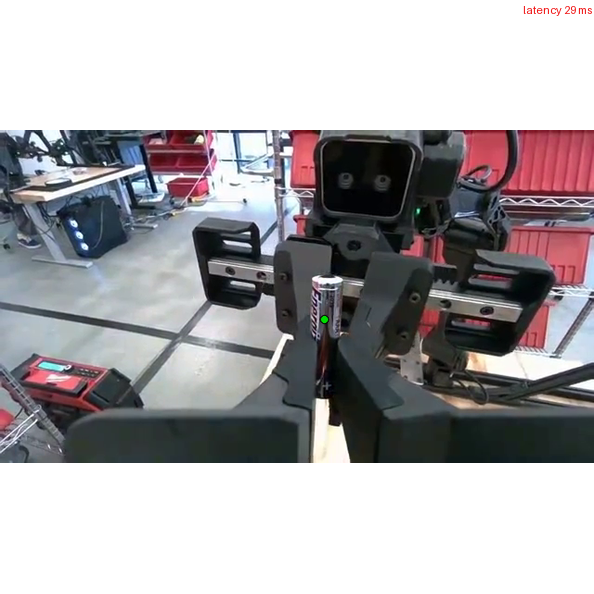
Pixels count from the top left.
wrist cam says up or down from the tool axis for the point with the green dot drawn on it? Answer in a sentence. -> As shown by the wrist cam, the gripper reaches the point with the green dot drawn on it in aim by moving up.
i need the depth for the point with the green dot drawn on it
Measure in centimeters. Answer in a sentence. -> Seen from the camera, the point with the green dot drawn on it lies at a depth of 10.5 centimeters.
